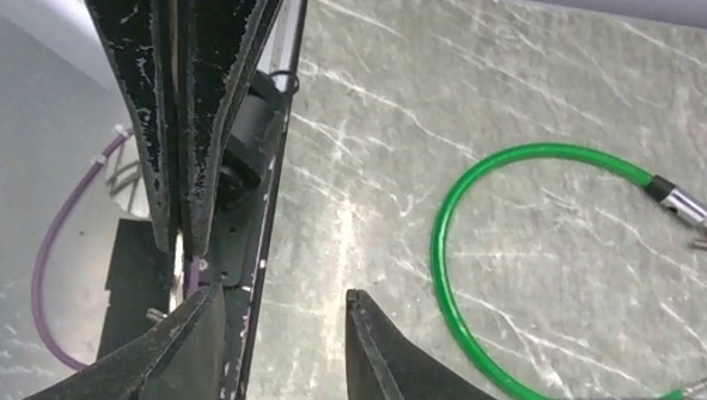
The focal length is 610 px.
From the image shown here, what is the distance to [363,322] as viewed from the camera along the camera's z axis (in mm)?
117

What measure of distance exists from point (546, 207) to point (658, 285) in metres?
0.12

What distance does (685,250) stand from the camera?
604 mm

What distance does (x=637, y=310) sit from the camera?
1.888ft

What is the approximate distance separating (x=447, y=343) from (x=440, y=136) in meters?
0.20

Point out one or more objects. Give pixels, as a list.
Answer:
- green cable lock (440, 260)

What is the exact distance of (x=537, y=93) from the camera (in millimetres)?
643

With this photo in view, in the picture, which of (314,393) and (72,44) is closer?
(72,44)

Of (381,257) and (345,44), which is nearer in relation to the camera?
(381,257)

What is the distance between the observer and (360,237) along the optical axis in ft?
1.84

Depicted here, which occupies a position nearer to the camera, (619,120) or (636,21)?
(619,120)

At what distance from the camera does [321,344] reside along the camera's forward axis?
522 mm

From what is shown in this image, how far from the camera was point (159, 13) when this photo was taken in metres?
0.11

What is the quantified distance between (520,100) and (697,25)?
0.26m

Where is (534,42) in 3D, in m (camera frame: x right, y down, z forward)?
(0.189, -0.165, 0.664)

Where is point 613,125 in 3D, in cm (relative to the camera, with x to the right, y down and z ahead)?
(26.2, -7.5, 64.2)

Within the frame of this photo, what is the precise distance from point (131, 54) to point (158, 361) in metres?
0.06

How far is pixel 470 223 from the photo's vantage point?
0.58 meters
